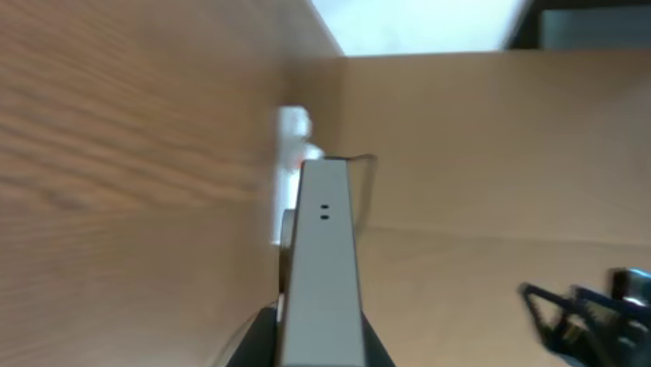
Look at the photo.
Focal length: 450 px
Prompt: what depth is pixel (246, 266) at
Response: 56.8 centimeters

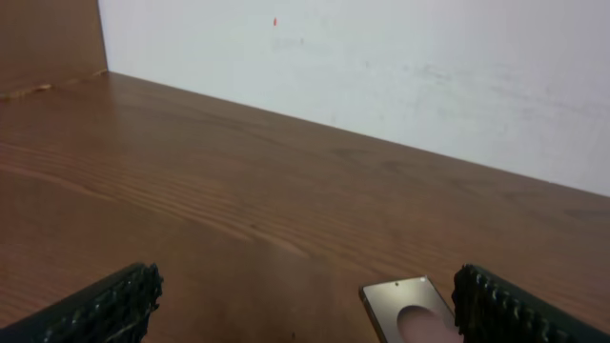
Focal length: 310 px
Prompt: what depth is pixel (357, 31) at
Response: 52.1 centimeters

